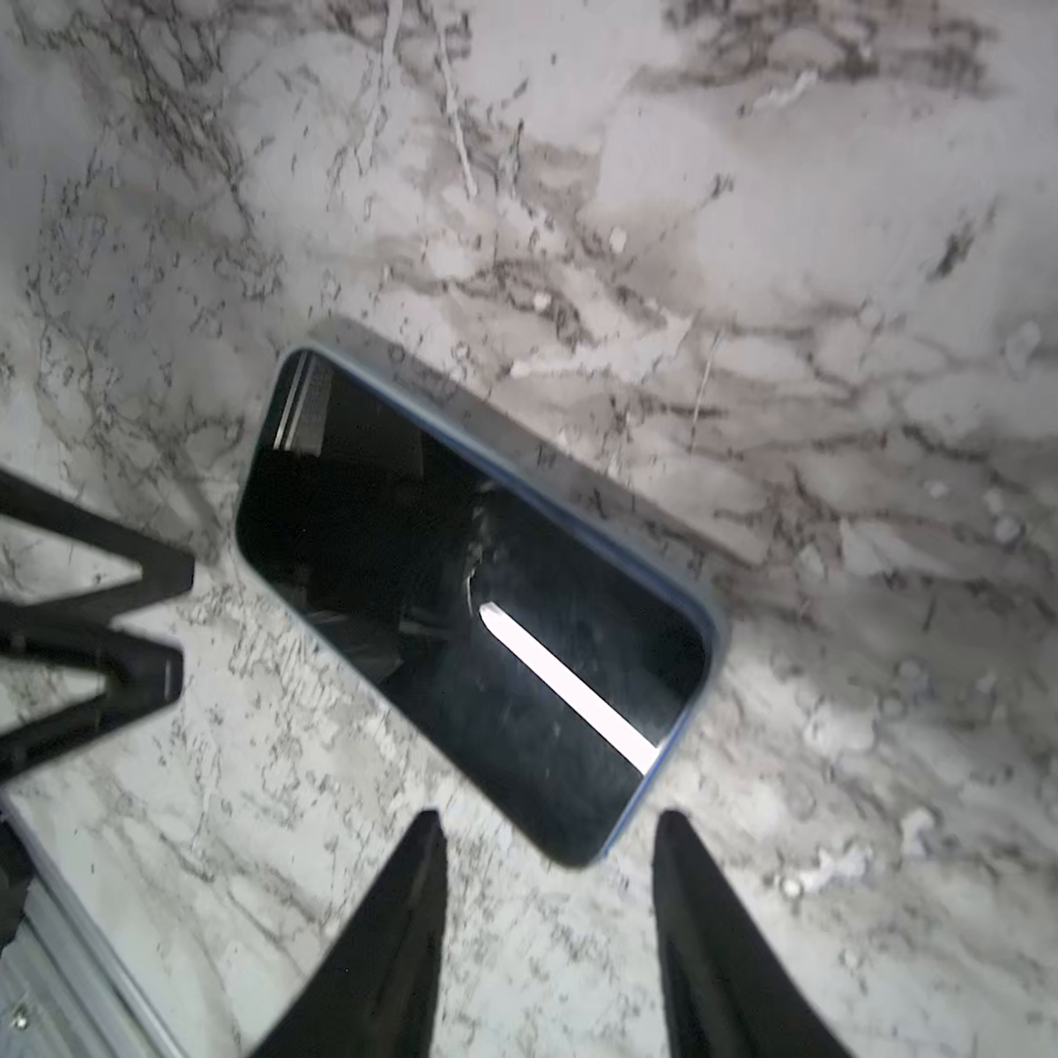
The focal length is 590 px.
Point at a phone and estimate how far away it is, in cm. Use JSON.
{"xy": [525, 633], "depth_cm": 14.7}
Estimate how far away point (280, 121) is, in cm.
18.7
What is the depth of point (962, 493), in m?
0.118
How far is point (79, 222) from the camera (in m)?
0.235
